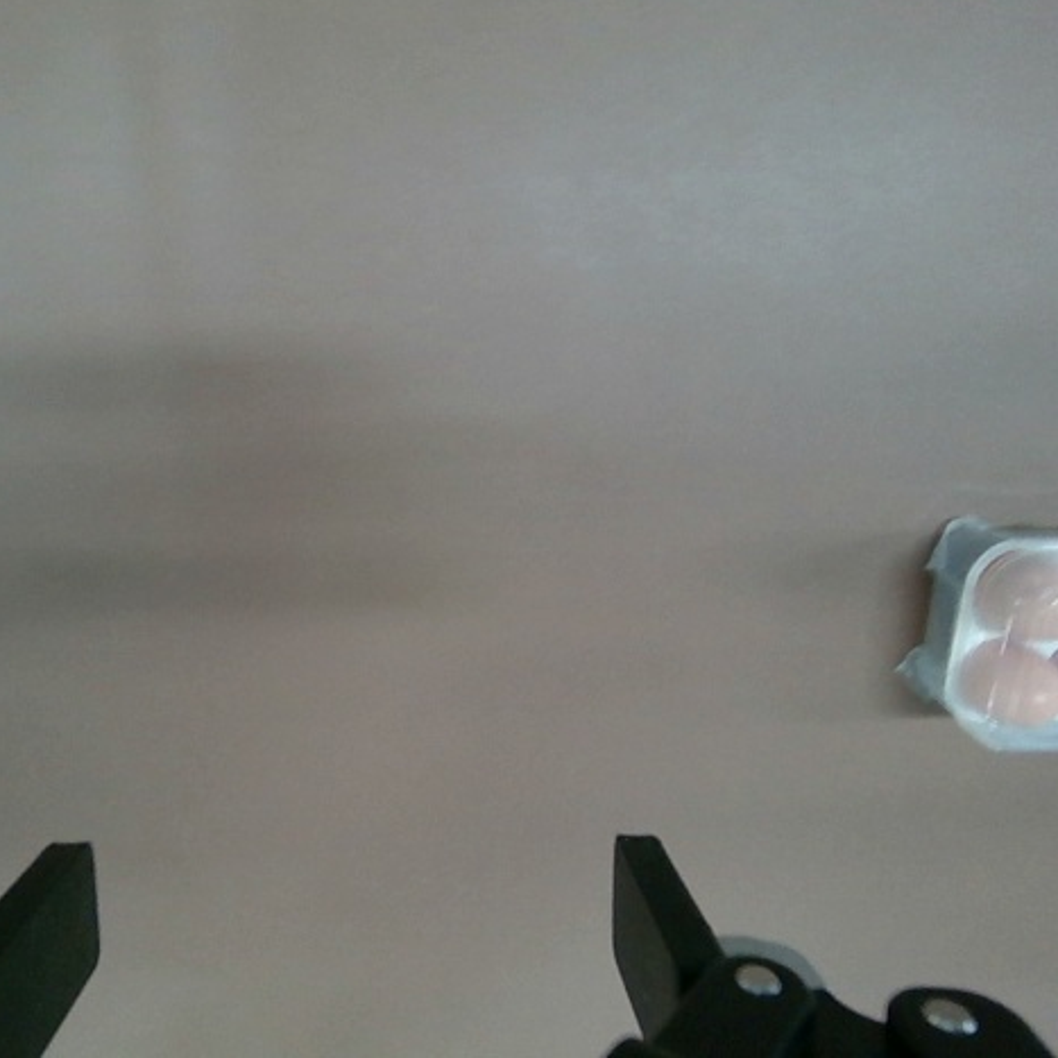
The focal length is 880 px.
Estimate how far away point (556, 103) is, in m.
0.390
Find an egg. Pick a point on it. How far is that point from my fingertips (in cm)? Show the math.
Where the fingertips would meet: pixel (359, 856), depth ≈ 16.4 cm
Egg: pixel (1009, 683), depth ≈ 41.9 cm
Forward = object depth − fingertip depth = 41.9 − 16.4 = 25.5 cm
Right of the fingertips ≈ 29.6 cm
Down from the fingertips ≈ 1.4 cm
Straight-line distance = √(forward² + right² + down²) = √(25.5² + 29.6² + 1.4²) = 39.1 cm
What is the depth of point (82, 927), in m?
0.144
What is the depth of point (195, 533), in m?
0.440
